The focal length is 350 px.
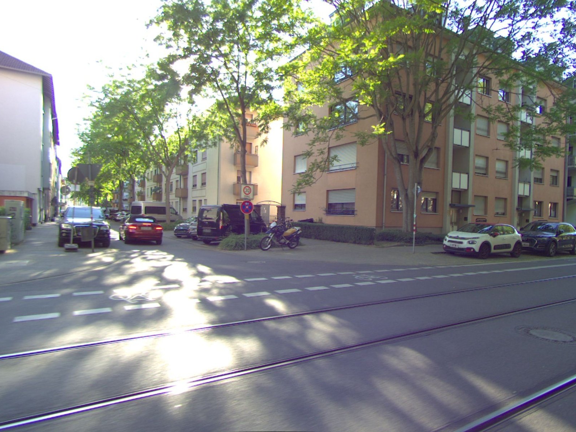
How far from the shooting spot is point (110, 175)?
45.2m

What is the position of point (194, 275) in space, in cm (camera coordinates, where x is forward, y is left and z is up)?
(837, 223, -137)

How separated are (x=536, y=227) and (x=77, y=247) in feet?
69.0

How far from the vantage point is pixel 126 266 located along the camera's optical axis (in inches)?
375

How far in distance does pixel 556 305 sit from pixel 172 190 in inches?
1886

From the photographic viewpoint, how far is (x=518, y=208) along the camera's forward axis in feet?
101

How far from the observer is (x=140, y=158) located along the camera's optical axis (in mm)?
30954

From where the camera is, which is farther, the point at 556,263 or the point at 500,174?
the point at 500,174

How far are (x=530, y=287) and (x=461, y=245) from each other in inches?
299

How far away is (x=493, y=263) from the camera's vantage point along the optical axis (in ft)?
40.7

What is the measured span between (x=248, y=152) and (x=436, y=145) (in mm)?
17786

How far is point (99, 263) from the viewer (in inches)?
383

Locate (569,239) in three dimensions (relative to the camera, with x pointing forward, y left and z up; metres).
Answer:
(19.09, -14.77, -1.19)

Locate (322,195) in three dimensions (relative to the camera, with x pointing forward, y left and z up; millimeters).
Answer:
(25359, -2434, 1410)

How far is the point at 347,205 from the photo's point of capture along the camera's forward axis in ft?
77.4

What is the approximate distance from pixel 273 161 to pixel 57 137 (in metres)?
35.7

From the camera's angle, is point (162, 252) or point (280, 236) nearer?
point (162, 252)

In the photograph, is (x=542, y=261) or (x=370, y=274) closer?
(x=370, y=274)

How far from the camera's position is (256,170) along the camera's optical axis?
36601 millimetres

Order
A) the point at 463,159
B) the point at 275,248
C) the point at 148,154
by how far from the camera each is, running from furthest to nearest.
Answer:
the point at 148,154 > the point at 463,159 > the point at 275,248

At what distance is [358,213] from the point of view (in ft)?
73.2

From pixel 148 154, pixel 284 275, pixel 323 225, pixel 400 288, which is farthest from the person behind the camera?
pixel 148 154

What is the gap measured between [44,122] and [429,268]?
36847 mm
